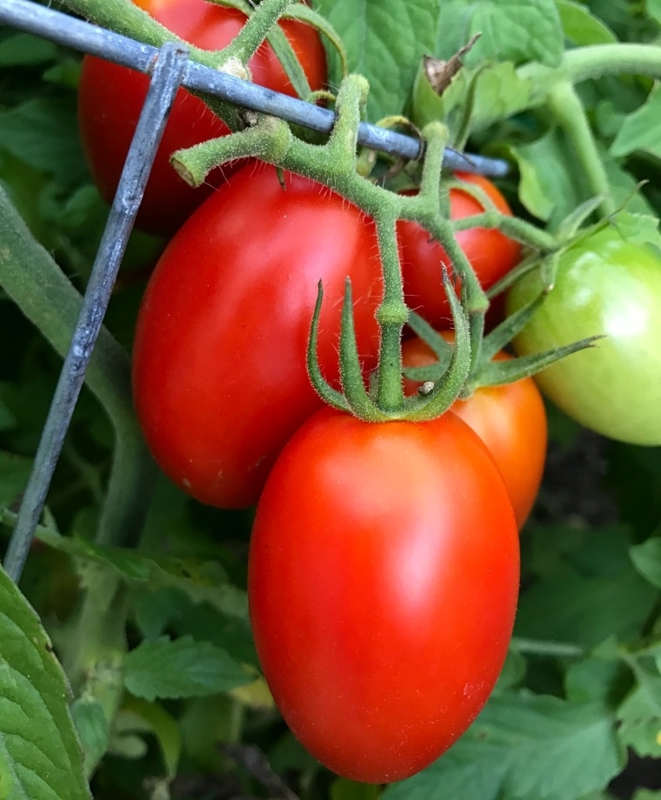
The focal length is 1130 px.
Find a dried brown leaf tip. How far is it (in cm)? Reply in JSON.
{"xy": [446, 68], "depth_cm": 24.2}
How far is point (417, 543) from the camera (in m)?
0.204
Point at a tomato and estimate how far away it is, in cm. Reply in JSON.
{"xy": [381, 589], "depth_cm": 20.3}
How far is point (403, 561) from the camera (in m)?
0.203
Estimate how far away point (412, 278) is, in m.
0.249
